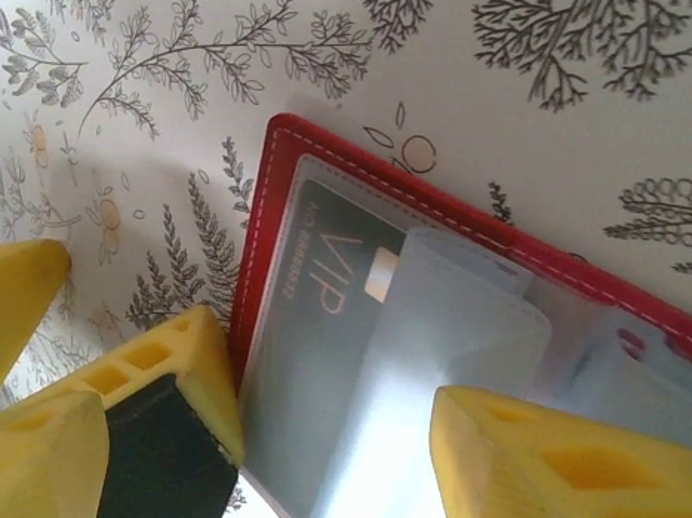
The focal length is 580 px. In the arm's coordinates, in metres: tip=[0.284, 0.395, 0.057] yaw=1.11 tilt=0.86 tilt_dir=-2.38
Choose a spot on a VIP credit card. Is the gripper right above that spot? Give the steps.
VIP credit card: pixel (335, 262)
Going straight down, the gripper lands at: (394, 349)
Error right in the picture ≈ -0.017 m
Error up in the picture ≈ 0.015 m
Picture right, in the arm's axes = (cos(yaw), sin(yaw)) = (cos(1.11), sin(1.11)) = (0.445, 0.896)
Picture up, in the arm's axes = (-sin(yaw), cos(yaw)) = (-0.896, 0.445)
Move = error right × picture right + error up × picture up = -0.017 × (0.445, 0.896) + 0.015 × (-0.896, 0.445) = (-0.021, -0.009) m
New position = tip + move = (0.284, 0.395) + (-0.021, -0.009) = (0.263, 0.386) m
Distance to move = √((-0.021)² + (-0.009)²) = 0.023 m
Lined up (within 0.02 m)? 0.023 ≥ 0.02, so no
